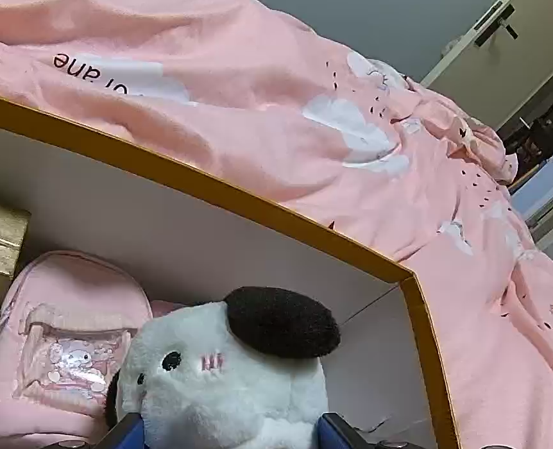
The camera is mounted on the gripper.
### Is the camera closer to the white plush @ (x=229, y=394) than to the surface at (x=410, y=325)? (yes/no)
yes

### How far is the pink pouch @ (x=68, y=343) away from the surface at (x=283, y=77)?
approximately 0.456 m

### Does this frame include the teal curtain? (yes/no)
no

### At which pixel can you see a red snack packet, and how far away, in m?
not found

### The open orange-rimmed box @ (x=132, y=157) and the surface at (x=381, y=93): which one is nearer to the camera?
the open orange-rimmed box @ (x=132, y=157)

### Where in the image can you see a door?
(x=529, y=10)

